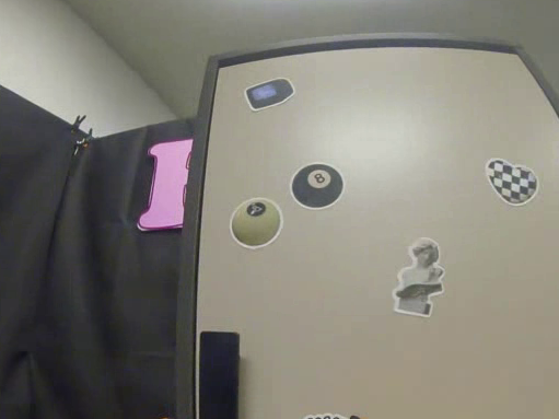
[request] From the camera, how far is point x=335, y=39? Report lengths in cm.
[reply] approximately 38.3 cm
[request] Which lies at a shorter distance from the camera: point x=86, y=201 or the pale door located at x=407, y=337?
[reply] the pale door located at x=407, y=337
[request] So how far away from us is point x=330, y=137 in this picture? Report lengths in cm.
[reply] approximately 31.4 cm
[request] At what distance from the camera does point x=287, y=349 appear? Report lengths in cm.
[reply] approximately 24.1 cm
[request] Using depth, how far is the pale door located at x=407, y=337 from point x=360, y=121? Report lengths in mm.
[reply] approximately 218 mm
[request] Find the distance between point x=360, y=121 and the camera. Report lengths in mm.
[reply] approximately 314 mm
